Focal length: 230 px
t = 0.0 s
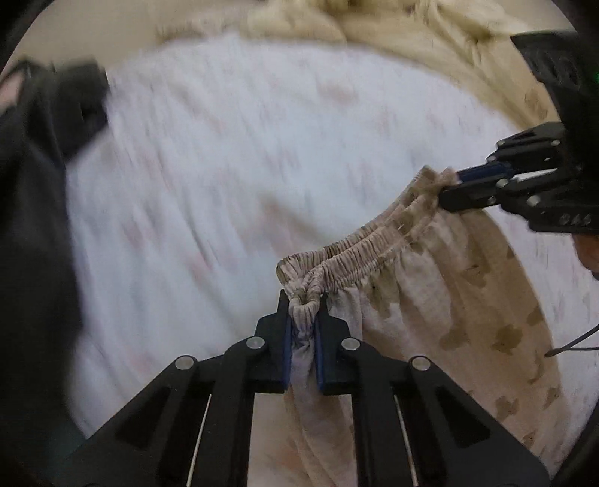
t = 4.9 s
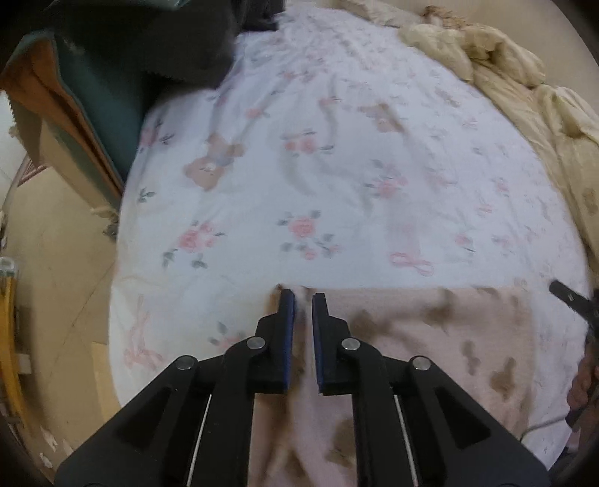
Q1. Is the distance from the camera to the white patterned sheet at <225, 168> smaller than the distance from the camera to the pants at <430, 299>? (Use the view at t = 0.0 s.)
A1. nope

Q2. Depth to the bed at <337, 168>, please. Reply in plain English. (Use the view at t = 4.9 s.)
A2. Looks like 22 cm.

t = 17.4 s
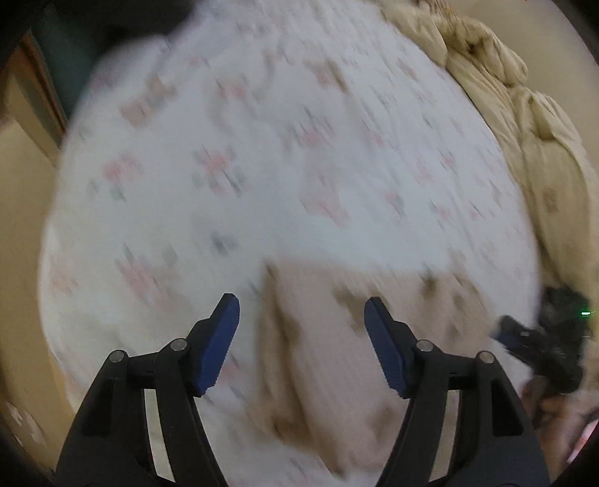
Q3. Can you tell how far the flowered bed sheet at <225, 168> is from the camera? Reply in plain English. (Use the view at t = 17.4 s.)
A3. Roughly 18 cm from the viewpoint.

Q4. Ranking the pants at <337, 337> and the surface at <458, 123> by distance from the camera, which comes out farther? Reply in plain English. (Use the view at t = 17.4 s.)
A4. That's the surface at <458, 123>.

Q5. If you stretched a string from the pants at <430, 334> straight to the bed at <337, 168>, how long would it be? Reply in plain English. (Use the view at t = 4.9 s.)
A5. Around 18 cm.

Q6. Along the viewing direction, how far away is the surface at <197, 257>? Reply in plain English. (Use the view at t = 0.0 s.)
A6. Depth: 19 cm.

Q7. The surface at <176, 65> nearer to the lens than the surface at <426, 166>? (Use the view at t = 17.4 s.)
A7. yep

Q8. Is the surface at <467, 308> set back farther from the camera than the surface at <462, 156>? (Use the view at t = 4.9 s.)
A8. nope

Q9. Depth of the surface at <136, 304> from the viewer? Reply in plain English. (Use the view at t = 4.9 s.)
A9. Estimated at 15 cm.

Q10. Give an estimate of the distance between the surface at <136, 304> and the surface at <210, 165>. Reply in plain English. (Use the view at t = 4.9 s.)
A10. Around 14 cm, point to point.

